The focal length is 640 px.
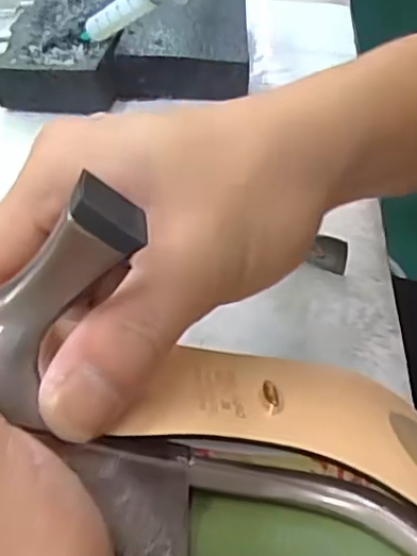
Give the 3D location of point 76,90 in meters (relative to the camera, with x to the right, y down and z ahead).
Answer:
(-0.085, -0.121, 0.401)

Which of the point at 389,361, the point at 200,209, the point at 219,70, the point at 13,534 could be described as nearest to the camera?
the point at 13,534

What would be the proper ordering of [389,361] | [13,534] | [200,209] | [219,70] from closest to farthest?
1. [13,534]
2. [200,209]
3. [389,361]
4. [219,70]

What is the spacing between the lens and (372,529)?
183 millimetres

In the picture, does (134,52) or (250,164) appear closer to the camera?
(250,164)

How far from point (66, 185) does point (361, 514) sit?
0.413ft

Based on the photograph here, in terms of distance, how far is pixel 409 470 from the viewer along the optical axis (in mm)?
191

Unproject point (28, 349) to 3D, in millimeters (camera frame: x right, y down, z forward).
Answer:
(-46, 18, 167)

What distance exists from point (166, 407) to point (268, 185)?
0.071 m

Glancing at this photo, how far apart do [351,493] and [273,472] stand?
22mm

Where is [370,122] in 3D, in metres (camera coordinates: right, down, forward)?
(0.055, -0.053, 0.212)

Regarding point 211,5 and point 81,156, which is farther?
point 211,5

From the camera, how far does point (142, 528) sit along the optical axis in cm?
17.6

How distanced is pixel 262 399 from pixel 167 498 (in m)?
0.040

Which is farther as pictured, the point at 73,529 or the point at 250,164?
the point at 250,164

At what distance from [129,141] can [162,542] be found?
112 millimetres

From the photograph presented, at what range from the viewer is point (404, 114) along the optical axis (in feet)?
0.706

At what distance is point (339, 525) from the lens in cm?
18.5

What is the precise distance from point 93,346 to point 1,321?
2.4 cm

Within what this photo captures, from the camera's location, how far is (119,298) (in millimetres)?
176

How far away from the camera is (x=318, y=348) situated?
29.2 centimetres

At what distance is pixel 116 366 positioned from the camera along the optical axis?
0.545 feet

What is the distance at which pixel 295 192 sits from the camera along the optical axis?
0.641 ft
